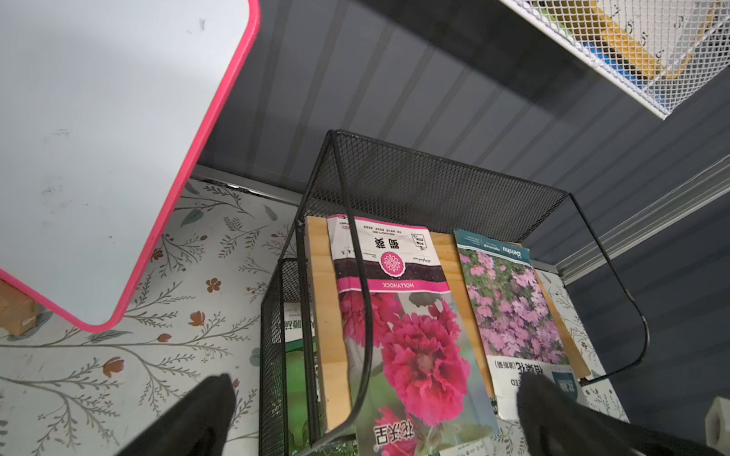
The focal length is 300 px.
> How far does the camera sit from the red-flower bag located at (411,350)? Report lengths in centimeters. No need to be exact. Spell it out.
twenty-three centimetres
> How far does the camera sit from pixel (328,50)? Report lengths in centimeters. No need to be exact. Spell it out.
thirty-six centimetres
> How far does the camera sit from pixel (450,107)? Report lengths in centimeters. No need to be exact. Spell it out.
forty-two centimetres
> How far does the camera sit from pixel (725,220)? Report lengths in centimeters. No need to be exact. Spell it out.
fifty-two centimetres
